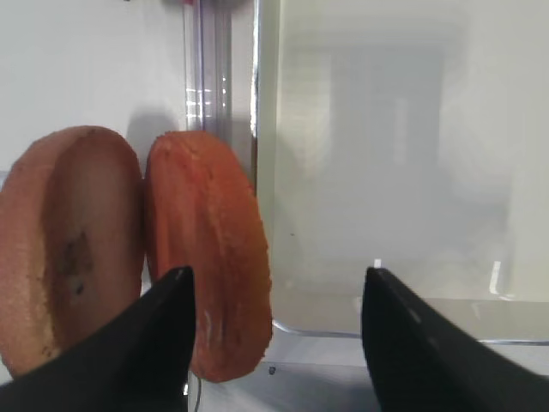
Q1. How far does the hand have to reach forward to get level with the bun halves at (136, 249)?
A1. Approximately 6.4 cm.

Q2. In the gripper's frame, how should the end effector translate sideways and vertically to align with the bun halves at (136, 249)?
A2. Left by 6.3 cm and down by 2.5 cm.

